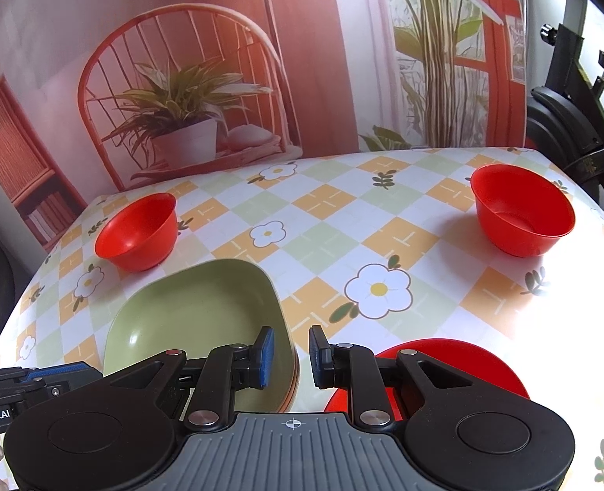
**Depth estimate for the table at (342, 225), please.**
The camera is 302 mm from the table at (342, 225).

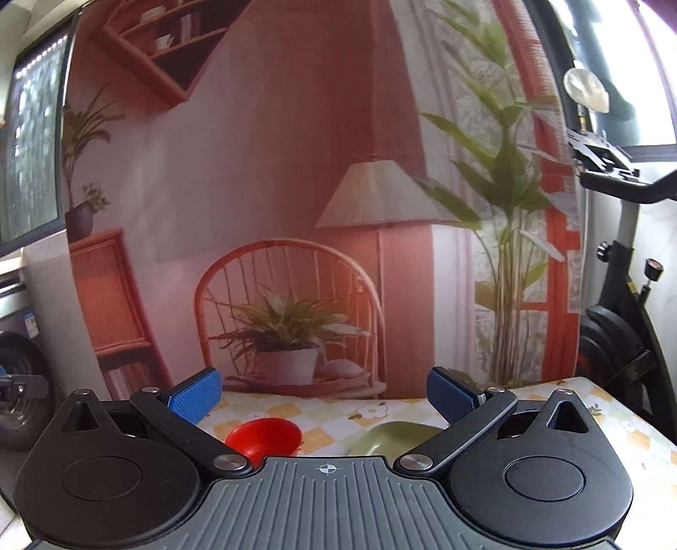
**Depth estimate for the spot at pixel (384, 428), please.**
The camera is 455 mm from the spot at pixel (384, 428).

